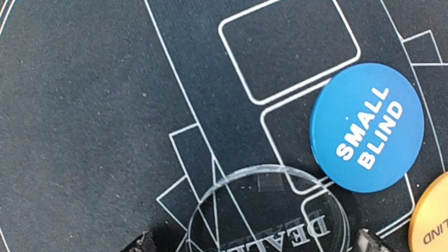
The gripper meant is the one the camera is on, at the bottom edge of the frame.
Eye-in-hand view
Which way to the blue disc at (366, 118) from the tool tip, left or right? Right.
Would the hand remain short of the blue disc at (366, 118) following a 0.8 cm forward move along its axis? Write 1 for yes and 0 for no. 1
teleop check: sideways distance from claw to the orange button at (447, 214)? Roughly 8.8 cm right for the orange button at (447, 214).
